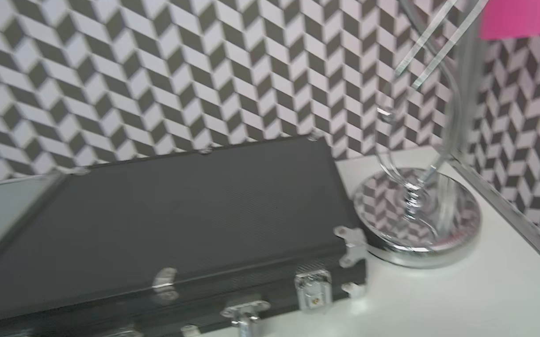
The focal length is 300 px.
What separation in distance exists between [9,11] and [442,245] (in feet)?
1.913

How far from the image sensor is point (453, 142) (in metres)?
0.336

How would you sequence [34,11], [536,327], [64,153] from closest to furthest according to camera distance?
[536,327]
[34,11]
[64,153]

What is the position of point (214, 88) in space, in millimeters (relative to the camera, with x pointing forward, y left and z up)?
(476, 78, 110)

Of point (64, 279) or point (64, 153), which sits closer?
point (64, 279)

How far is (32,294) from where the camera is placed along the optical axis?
0.864ft

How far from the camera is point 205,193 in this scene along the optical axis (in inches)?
13.77

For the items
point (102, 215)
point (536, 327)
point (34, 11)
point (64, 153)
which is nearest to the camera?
point (536, 327)

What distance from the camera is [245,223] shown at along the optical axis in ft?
0.968

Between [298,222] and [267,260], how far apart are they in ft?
0.168

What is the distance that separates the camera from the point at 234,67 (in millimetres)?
461

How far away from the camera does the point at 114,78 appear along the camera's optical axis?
473 mm

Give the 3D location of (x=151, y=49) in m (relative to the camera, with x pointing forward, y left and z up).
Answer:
(0.453, 0.158, 0.152)

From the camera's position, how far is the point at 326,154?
1.311 ft

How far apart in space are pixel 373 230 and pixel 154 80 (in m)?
0.368

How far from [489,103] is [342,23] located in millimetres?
262

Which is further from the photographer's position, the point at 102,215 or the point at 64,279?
the point at 102,215

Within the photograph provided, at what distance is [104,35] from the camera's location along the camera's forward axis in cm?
44.7

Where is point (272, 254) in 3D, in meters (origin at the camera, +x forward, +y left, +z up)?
(0.255, -0.004, -0.070)

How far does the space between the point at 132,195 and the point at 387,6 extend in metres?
0.414

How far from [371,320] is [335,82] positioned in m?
0.337

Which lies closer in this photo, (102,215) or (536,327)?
(536,327)

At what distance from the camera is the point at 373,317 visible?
260mm
